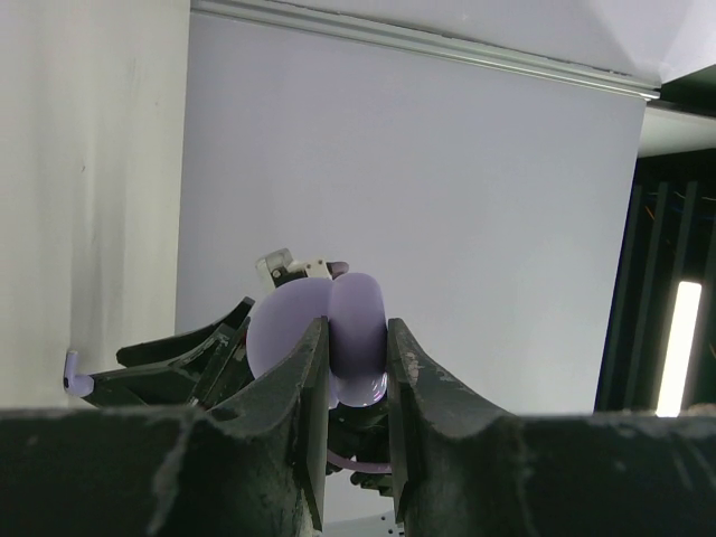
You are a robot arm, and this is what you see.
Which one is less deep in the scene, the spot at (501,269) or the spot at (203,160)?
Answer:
The spot at (203,160)
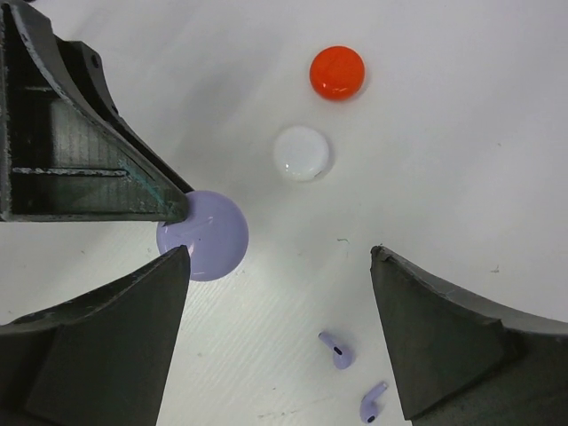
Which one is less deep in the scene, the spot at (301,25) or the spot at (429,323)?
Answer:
The spot at (429,323)
